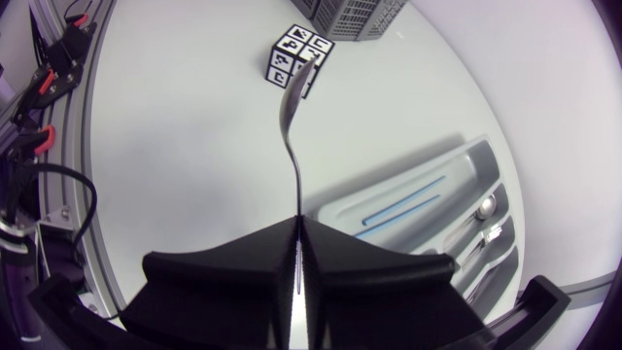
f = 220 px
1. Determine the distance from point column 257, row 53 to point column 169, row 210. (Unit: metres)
0.235
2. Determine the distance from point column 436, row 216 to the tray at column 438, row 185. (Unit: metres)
0.051
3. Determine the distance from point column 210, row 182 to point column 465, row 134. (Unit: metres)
0.465
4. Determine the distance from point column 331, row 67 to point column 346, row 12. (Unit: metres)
0.096
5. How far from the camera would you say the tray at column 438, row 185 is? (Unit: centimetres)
29.5
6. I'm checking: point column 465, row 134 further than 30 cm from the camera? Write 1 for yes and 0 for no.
1
